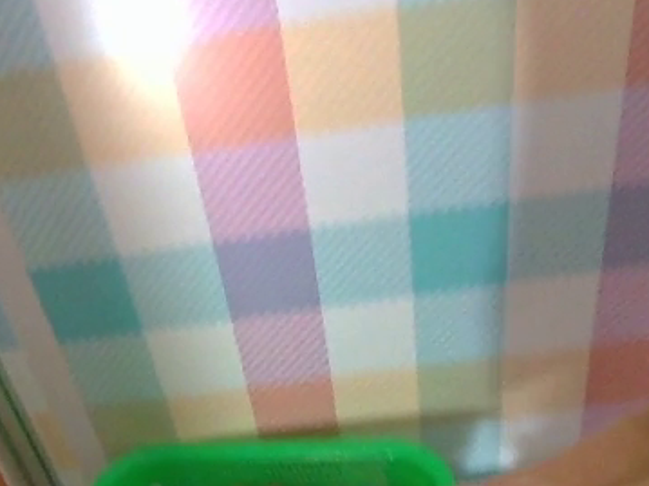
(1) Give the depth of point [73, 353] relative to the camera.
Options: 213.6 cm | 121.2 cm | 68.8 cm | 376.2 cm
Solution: 68.8 cm
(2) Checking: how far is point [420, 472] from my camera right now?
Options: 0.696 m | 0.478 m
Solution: 0.696 m
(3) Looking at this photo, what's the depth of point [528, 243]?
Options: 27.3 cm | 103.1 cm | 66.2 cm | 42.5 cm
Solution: 66.2 cm
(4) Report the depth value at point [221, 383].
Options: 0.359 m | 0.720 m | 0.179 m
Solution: 0.720 m
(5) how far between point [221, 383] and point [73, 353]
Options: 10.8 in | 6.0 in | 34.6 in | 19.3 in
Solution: 6.0 in
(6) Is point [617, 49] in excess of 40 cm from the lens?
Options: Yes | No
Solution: Yes
